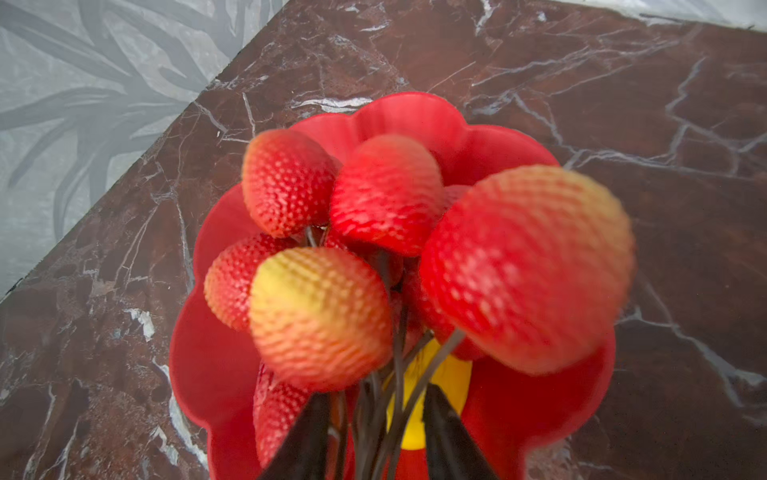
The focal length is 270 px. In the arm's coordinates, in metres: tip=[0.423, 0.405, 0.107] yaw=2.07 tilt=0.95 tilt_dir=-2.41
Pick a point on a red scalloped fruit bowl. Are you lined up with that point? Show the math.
Red scalloped fruit bowl: pixel (547, 405)
Where the gripper would land if it went straight down: (370, 396)
Gap right in the image ~ 0.065 m
Gap up in the image ~ -0.005 m
Image right, in the arm's axes = (cos(yaw), sin(yaw)) = (cos(2.07), sin(2.07)) = (-0.479, 0.878)
Image up, in the arm's axes = (-sin(yaw), cos(yaw)) = (-0.878, -0.479)
Move = gap right * image right + gap up * image up = 0.065 * (-0.479, 0.878) + (-0.005) * (-0.878, -0.479) = (-0.027, 0.059) m
New position = tip + move = (0.423, 0.405) + (-0.027, 0.059) = (0.396, 0.464) m
Distance to move = sqrt((-0.027)**2 + 0.059**2) = 0.065 m
Lined up (within 0.02 m)? 0.065 >= 0.02, so no
